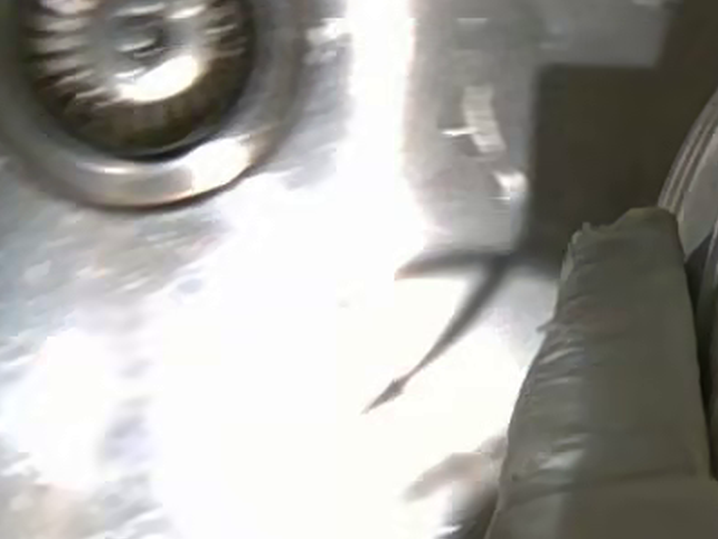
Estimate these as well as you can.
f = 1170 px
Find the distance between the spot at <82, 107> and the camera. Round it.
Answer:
The camera is 42 centimeters from the spot at <82, 107>.
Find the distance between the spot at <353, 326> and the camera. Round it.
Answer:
The camera is 41 centimeters from the spot at <353, 326>.
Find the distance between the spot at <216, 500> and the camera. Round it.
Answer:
The camera is 42 centimeters from the spot at <216, 500>.
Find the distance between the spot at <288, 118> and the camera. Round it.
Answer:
The camera is 41 centimeters from the spot at <288, 118>.
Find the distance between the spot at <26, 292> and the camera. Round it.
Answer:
The camera is 43 centimeters from the spot at <26, 292>.
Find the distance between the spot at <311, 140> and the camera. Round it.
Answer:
The camera is 41 centimeters from the spot at <311, 140>.
